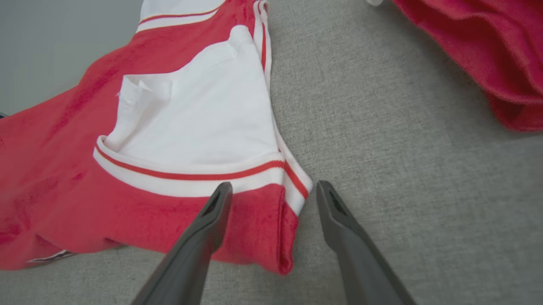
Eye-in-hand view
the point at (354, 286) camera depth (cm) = 6.4
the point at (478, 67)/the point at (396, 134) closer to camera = point at (478, 67)
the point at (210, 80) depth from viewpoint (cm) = 15.5
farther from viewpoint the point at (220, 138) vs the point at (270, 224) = point at (220, 138)
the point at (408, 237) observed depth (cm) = 8.6
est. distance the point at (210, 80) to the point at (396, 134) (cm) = 12.9
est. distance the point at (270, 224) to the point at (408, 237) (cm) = 5.9
